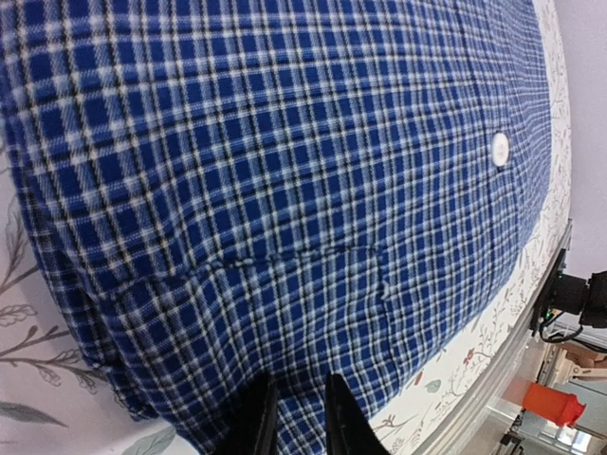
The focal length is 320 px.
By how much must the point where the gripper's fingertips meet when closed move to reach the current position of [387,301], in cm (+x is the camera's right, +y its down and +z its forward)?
(2.7, -2.7, 0.5)

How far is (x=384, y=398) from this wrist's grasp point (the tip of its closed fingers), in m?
0.034

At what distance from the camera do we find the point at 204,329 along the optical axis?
6.8cm

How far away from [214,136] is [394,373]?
9.6cm

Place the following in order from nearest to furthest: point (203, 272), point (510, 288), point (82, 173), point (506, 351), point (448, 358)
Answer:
point (82, 173) < point (203, 272) < point (448, 358) < point (510, 288) < point (506, 351)

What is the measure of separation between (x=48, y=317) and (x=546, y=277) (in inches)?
22.56

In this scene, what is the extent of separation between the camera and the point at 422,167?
9.4 centimetres

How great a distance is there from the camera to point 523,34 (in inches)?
5.72

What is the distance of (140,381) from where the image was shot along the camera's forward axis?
6.1 cm

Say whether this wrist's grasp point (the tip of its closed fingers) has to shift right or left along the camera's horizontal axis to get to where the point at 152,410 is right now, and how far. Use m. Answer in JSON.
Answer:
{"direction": "left", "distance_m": 0.040}

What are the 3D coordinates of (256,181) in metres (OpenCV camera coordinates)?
(-0.010, -0.009, 0.071)

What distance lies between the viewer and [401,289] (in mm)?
101

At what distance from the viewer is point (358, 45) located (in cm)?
7.6

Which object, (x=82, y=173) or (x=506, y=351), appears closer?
(x=82, y=173)

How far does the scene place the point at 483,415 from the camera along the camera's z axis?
13.04 inches

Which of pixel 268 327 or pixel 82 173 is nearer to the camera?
pixel 82 173

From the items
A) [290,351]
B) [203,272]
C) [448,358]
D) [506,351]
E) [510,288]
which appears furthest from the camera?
[506,351]

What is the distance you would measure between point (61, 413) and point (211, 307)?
0.213ft

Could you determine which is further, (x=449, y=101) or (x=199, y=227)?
(x=449, y=101)

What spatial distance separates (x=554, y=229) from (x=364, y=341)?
474mm

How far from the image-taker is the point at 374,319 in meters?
0.098

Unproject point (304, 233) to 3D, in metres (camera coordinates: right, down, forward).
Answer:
(0.001, 0.003, 0.081)

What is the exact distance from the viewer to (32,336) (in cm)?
6.2

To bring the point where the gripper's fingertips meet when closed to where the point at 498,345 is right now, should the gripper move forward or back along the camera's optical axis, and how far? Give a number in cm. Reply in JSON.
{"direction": "forward", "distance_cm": 19.6}

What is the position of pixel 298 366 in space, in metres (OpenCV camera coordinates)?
(-0.001, 0.042, 0.090)

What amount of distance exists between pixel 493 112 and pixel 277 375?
12.6cm

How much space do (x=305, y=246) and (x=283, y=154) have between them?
0.94 inches
